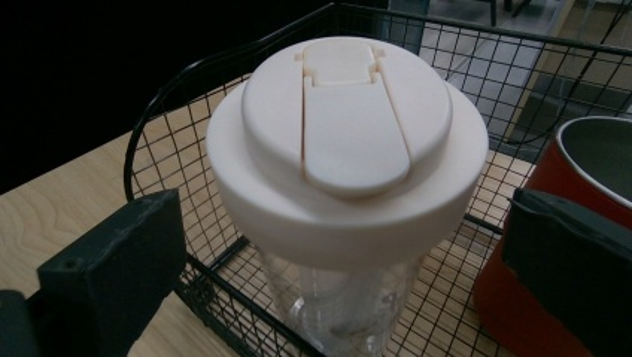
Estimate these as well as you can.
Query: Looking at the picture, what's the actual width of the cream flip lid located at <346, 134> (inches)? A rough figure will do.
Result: 3 in
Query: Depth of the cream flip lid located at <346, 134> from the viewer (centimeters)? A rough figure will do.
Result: 8 cm
